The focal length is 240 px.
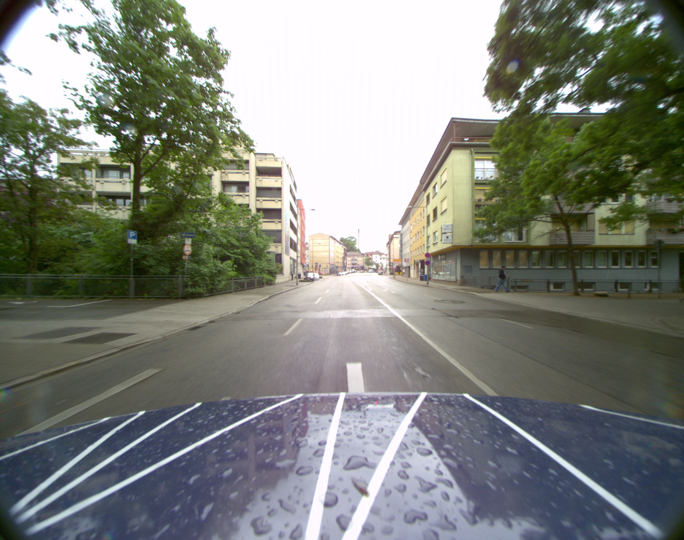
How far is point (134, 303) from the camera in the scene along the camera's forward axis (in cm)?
1179

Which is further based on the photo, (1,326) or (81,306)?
(81,306)

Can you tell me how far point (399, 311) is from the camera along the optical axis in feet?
31.8

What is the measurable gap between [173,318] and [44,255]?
1737 centimetres

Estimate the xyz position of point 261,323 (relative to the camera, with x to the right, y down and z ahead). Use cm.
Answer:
(-279, 174, 817)

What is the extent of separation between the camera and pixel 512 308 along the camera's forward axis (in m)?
10.9

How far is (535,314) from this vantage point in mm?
9456

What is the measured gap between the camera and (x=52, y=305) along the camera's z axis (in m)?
10.9

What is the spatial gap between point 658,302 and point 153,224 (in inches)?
1083

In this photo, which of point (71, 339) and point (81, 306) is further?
point (81, 306)

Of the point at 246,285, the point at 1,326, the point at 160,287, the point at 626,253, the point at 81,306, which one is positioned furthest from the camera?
the point at 626,253

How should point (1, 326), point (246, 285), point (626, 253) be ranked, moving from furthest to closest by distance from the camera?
point (626, 253), point (246, 285), point (1, 326)

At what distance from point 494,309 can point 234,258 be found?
17849 millimetres

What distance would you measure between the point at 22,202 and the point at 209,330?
16.3 meters

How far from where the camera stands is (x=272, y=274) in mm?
28101

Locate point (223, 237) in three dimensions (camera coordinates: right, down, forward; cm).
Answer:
(-991, -292, 1986)

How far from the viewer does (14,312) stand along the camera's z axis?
368 inches

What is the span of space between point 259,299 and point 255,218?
7.10 metres

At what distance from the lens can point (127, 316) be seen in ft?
29.4

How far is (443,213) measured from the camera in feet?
82.8

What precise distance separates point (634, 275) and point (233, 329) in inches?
1409

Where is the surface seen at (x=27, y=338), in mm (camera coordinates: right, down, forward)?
(-8095, 1683, 6163)

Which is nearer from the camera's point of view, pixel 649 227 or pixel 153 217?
pixel 153 217
